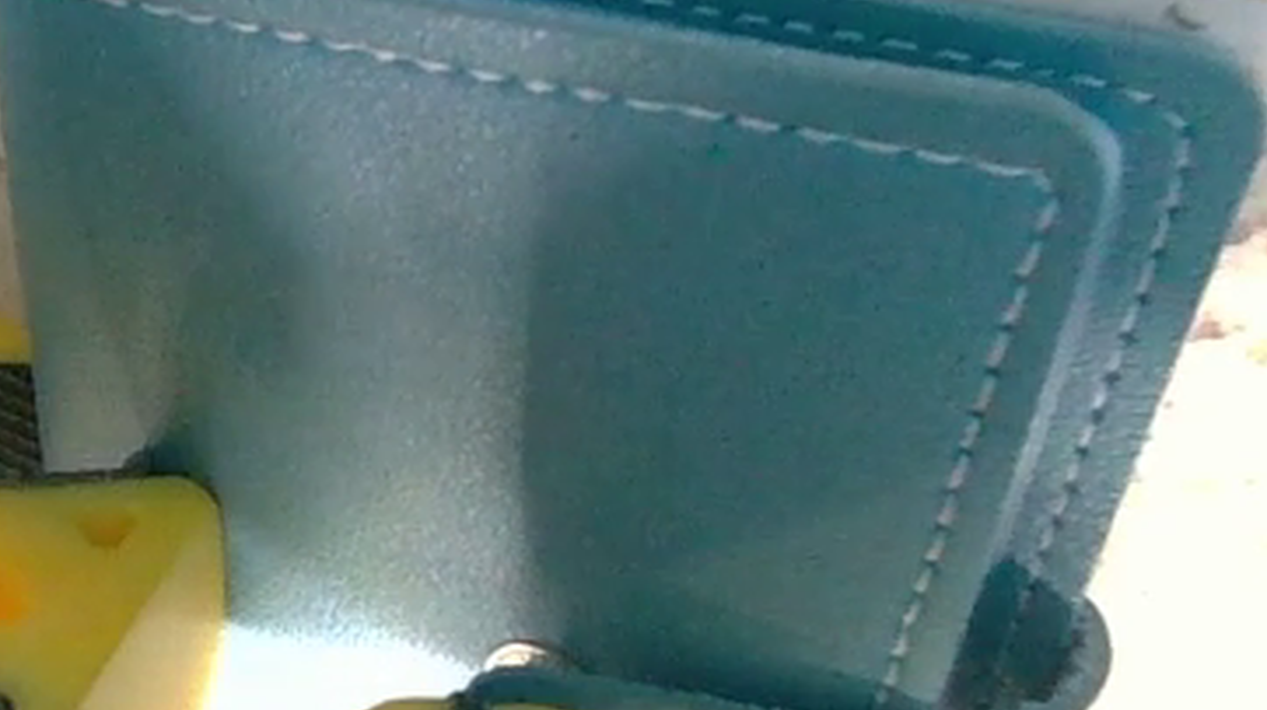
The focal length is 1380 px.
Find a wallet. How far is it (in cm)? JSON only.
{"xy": [659, 341], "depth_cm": 8.5}
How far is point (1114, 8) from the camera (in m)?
0.083
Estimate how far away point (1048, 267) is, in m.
0.075
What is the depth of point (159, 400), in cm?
10.4
